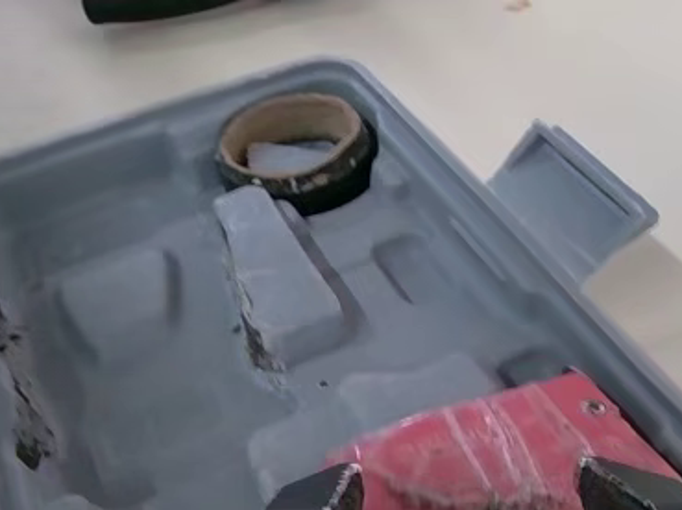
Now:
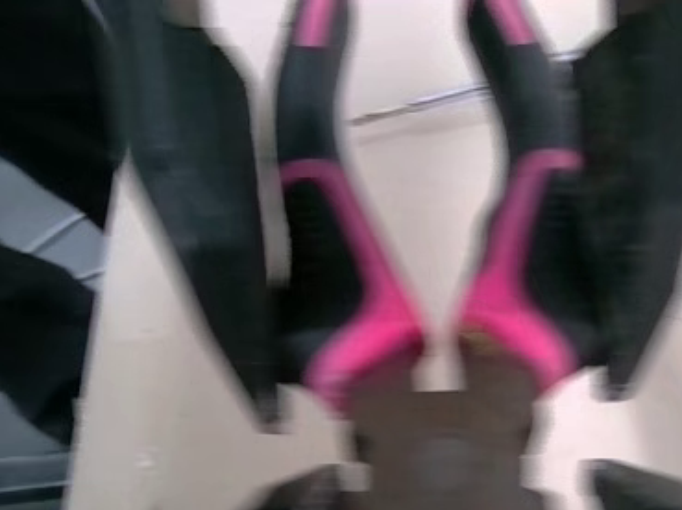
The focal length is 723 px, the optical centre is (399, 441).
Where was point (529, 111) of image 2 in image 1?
out of view
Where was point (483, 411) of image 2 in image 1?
moved
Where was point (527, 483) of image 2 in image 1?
moved
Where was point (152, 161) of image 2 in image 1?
moved
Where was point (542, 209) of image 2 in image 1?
out of view
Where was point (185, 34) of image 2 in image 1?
moved
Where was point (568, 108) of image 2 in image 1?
out of view
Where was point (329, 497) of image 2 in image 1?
on the gripper
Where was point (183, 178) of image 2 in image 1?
moved
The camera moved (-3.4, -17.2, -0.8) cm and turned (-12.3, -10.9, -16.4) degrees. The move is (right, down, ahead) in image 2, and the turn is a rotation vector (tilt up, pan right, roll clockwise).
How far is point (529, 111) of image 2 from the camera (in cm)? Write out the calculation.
Same point in image 1: out of view, so can't triangulate
Depth by eye ≈ 12.0 cm
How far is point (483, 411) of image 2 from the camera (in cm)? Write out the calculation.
Same point in image 1: it moved, so can't triangulate
Depth by eye ≈ 9.6 cm
